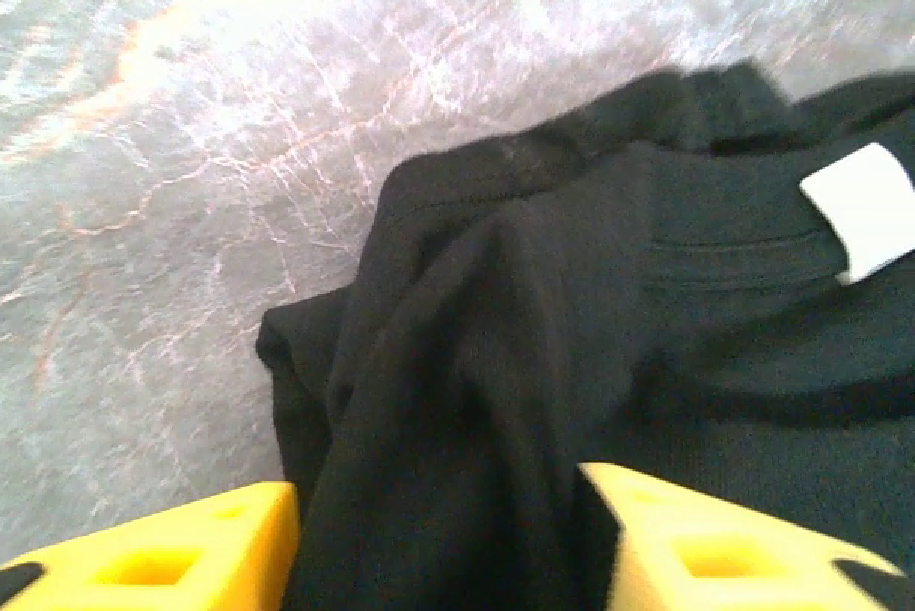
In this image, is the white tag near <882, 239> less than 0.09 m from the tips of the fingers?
no
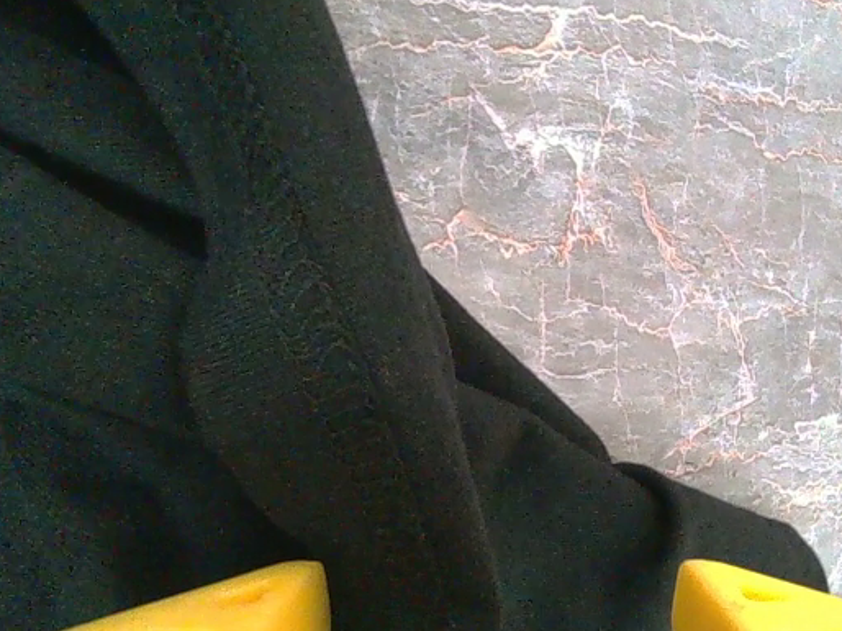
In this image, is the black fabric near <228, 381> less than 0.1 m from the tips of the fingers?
yes
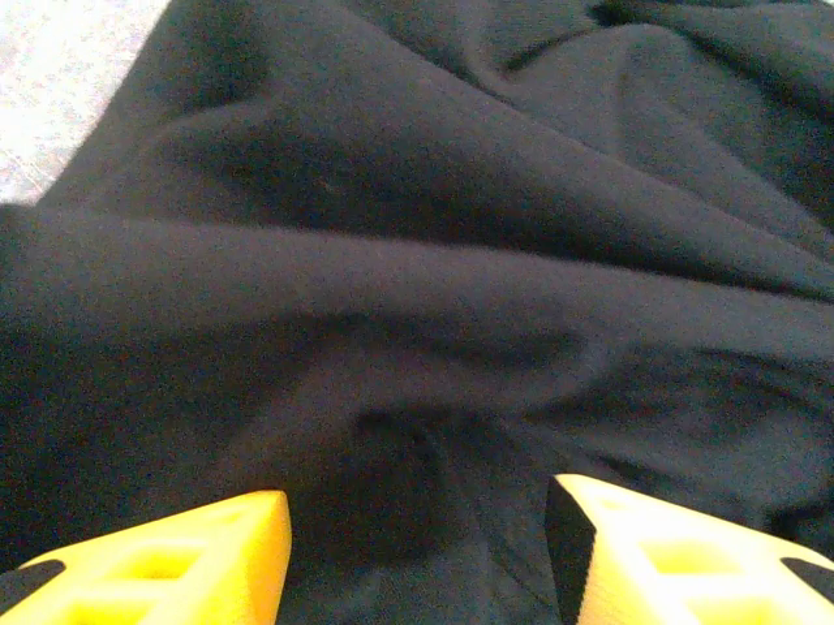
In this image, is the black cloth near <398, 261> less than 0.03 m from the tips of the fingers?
no
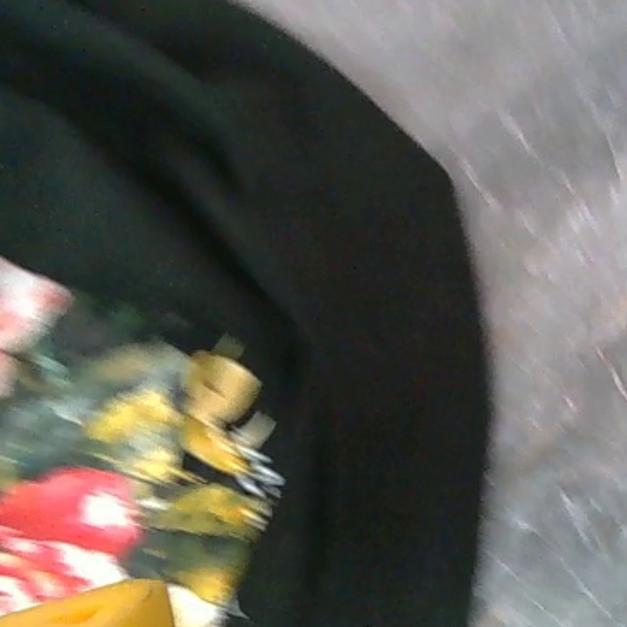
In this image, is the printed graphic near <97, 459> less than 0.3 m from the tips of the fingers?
yes
